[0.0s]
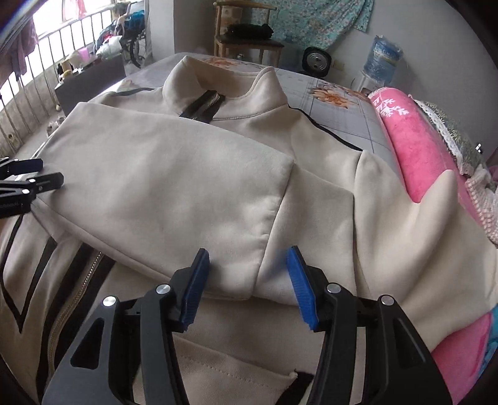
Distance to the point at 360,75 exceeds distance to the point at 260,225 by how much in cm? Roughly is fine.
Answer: 99 cm
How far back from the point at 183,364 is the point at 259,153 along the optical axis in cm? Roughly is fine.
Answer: 7 cm
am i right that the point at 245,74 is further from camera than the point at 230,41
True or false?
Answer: false
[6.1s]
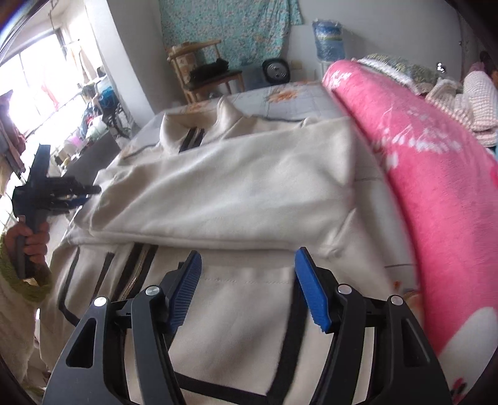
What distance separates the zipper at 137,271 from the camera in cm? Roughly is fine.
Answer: 18 cm
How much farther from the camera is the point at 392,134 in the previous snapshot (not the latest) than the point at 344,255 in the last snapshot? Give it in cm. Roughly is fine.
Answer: 17 cm
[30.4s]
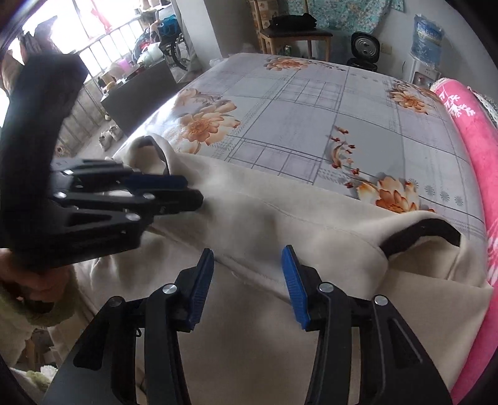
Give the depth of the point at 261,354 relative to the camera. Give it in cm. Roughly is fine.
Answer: 10 cm
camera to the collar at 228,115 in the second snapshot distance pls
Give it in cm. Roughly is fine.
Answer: 31 cm
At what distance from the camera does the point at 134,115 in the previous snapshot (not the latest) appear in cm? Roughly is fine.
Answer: 150 cm
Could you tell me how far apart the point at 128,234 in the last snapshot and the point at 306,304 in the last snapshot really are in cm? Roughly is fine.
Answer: 9 cm
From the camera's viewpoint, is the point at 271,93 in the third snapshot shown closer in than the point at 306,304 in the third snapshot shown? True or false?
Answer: false
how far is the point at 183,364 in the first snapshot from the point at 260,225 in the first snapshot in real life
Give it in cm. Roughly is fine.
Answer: 11 cm
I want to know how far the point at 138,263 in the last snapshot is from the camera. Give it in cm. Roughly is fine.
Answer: 15 cm
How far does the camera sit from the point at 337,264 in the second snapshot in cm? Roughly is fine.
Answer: 12 cm
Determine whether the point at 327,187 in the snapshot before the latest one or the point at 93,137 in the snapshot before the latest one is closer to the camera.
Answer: the point at 327,187 in the snapshot before the latest one
